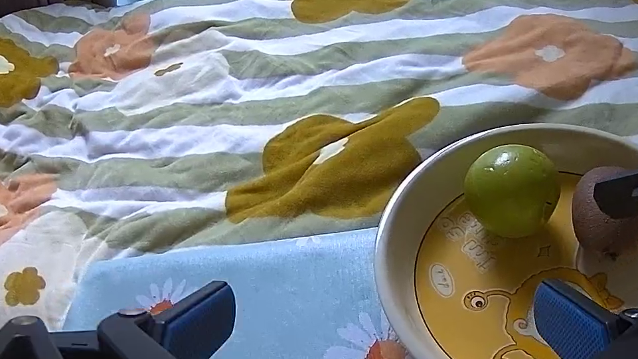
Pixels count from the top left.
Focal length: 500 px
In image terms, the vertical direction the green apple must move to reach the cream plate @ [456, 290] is down.
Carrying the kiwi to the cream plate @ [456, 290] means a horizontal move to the left in the frame.
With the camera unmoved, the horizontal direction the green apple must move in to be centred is left.
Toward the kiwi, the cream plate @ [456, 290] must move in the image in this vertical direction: up.
